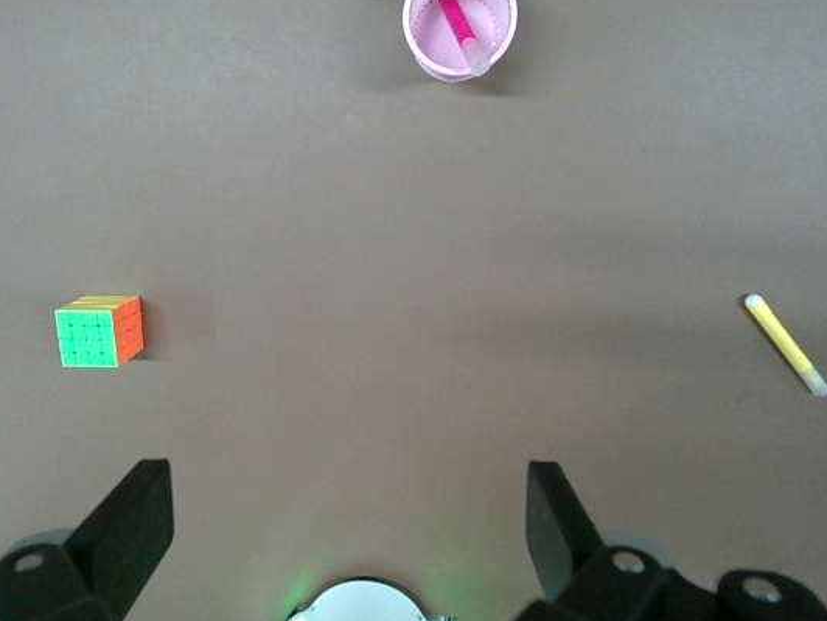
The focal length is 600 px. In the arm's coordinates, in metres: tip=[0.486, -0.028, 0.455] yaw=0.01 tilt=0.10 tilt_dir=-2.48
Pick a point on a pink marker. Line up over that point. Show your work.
Pink marker: pixel (457, 22)
Spot straight below the gripper: (415, 264)
Error right in the picture ≈ 0.041 m
Error up in the picture ≈ 0.215 m
Picture right, in the arm's axes = (cos(yaw), sin(yaw)) = (cos(0.01), sin(0.01)) = (1.000, 0.010)
Picture up, in the arm's axes = (-sin(yaw), cos(yaw)) = (-0.010, 1.000)
Move = error right × picture right + error up × picture up = 0.041 × (1.000, 0.010) + 0.215 × (-0.010, 1.000) = (0.039, 0.215) m
Target = tip + move = (0.486, -0.028) + (0.039, 0.215) = (0.525, 0.187) m
Distance to move = √(0.039² + 0.215²) = 0.219 m
Lined up before moving (within 0.02 m)? 0.219 ≥ 0.02, so no
